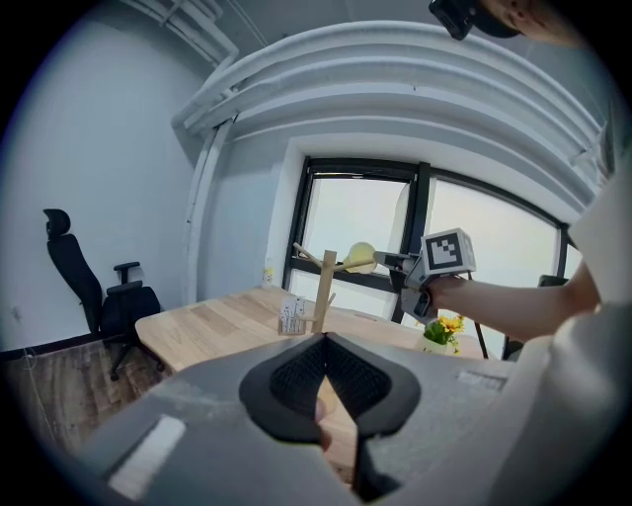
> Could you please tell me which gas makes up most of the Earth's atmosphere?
Nitrogen makes up most of the Earth's atmosphere.
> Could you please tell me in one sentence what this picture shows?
A gripper with black fingers faces a wooden table with a wooden stand on it, while a person's arm reaches in from the right with another gripping device.
> From where this photo was taken, how far away is the tree near (324, 289), in mm? Roughly is fine.
247
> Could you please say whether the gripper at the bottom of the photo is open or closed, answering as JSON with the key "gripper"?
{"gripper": "closed"}
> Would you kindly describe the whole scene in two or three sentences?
The photo shows a room with pale walls, large pipes near the ceiling and dark-framed windows. A light wooden table holds a wooden stand with pegs and a potted plant with yellow flowers, and a black office chair stands to the left. A person on the right is holding a device with a black-and-white square marker near a pale yellow, rounded object by the stand.
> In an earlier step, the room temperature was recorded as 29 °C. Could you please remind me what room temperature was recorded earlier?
The recorded room temperature was 29 °C.
